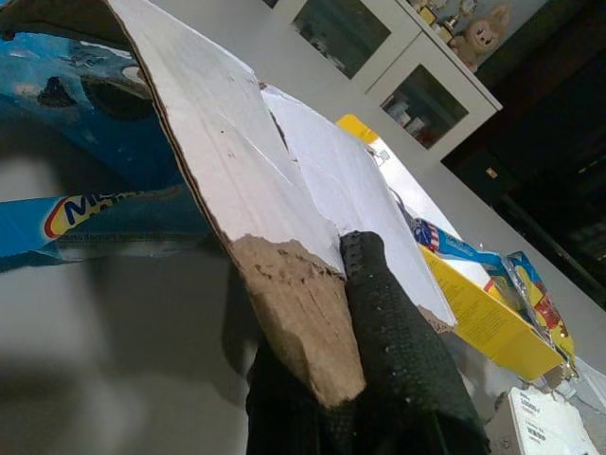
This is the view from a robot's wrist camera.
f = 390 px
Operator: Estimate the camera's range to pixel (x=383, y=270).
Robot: Roughly 0.074 m.
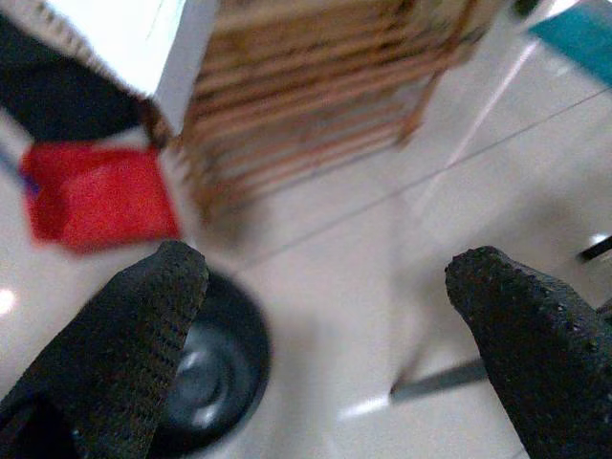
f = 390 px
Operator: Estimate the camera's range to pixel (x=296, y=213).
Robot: Roughly 0.843 m.
